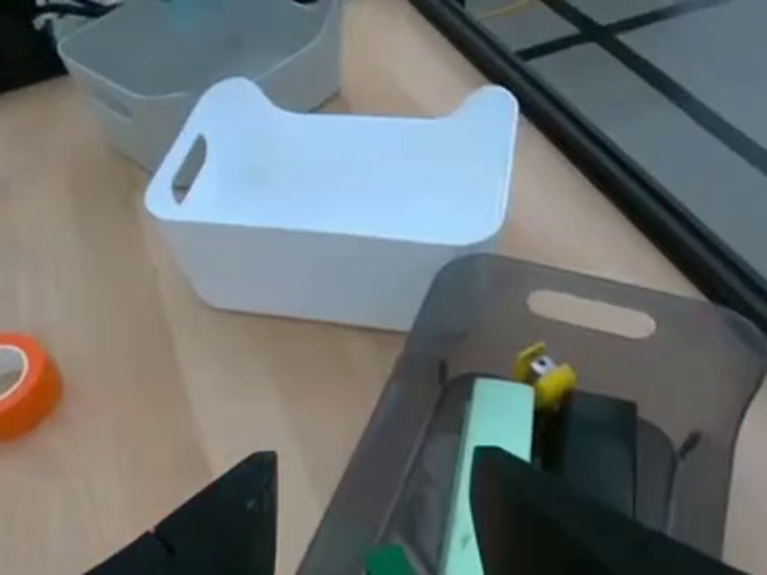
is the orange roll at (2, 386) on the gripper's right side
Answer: No
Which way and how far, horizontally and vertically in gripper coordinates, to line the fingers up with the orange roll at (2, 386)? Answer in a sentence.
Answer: The sideways and vertical offset from the gripper's axis to the orange roll at (2, 386) is 19.5cm left and 9.3cm down.
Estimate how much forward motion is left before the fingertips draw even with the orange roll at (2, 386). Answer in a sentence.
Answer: Projected onto the approach axis, the distance from the fingertips to the orange roll at (2, 386) comes to 26.0cm.
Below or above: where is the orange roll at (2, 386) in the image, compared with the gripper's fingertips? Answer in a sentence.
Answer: The orange roll at (2, 386) appears above the gripper's fingertips in the image.
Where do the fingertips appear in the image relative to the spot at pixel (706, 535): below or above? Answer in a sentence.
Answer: The fingertips appear above the spot at pixel (706, 535) in the image.
